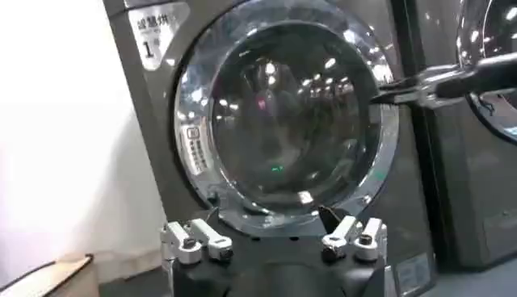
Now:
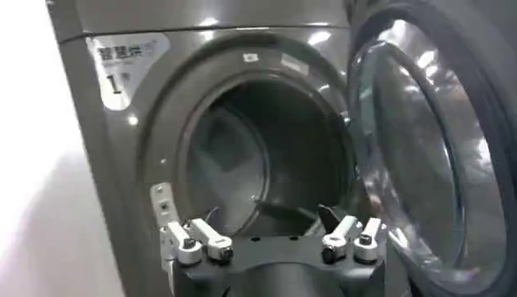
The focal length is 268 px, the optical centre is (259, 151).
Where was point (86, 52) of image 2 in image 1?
[128, 24]
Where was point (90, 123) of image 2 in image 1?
[135, 82]
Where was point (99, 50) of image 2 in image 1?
[137, 21]
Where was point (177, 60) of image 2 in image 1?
[197, 23]
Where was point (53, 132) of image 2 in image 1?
[127, 90]
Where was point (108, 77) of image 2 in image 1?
[144, 43]
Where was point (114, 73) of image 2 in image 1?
[148, 40]
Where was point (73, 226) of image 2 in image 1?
[147, 166]
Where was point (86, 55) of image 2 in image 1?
[128, 27]
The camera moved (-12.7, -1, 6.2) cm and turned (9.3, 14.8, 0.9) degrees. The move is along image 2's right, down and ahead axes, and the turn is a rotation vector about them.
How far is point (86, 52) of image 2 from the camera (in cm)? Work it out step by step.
Match in image 1: (128, 24)
Lens distortion: small
With the camera's turn undone = (128, 24) rotated by (-9.3, -14.8, -0.9) degrees = (39, 60)
Parallax in x = 39 - 86 = -47 px
Pixels from centre = 39 - 259 = -220 px
Depth = (focal length × move right - pixels from centre × move ahead) / parallax = (268 × (-12.7) - (-220) × 6.2) / (-47) = (-3403.6 - (-1364)) / (-47) = -2039.6 / (-47) = 43.4 cm
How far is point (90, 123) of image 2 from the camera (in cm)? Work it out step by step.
Match in image 1: (135, 82)
Lens distortion: small
With the camera's turn undone = (135, 82) rotated by (-9.3, -14.8, -0.9) degrees = (42, 122)
Parallax in x = 42 - 90 = -48 px
Pixels from centre = 42 - 259 = -217 px
Depth = (focal length × move right - pixels from centre × move ahead) / parallax = (268 × (-12.7) - (-217) × 6.2) / (-48) = (-3403.6 - (-1345.4)) / (-48) = -2058.2 / (-48) = 42.9 cm
